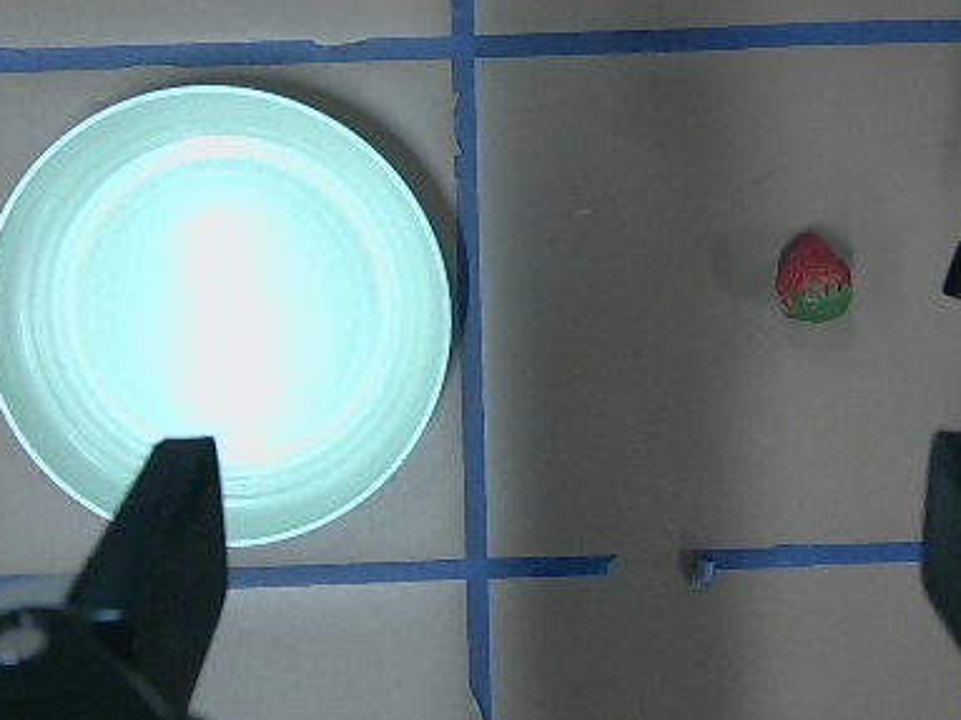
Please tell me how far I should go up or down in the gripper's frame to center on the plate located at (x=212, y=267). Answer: Down 0.066 m
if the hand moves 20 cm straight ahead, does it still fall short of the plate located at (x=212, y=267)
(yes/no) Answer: Yes
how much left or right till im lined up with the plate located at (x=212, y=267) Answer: Left 0.137 m
